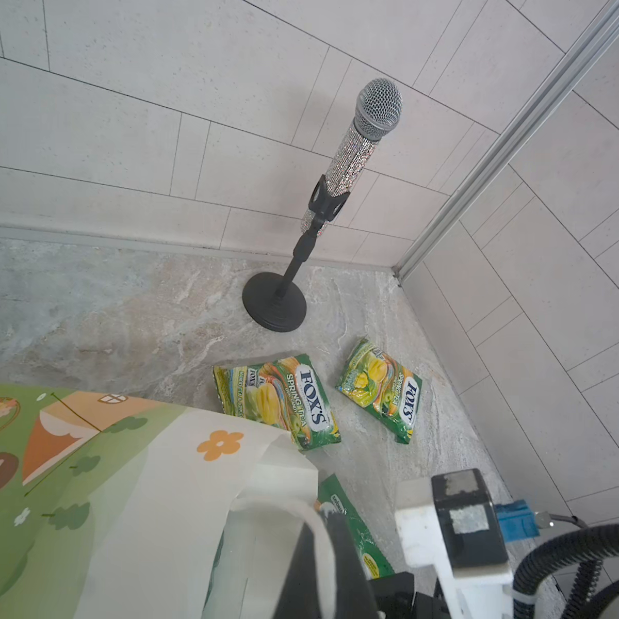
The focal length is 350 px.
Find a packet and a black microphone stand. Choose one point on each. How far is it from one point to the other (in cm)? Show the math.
Packet: pixel (383, 388), depth ≈ 57.6 cm
Black microphone stand: pixel (273, 297), depth ≈ 57.7 cm
Offset across the image ≈ 23.2 cm
Depth offset = 57.7 − 57.6 = 0.1 cm
Distance = √(offset across the image² + depth offset²) = √(23.2² + 0.1²) = 23.2 cm
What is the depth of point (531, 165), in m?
0.632
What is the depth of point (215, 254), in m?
0.582
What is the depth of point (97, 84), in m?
0.386
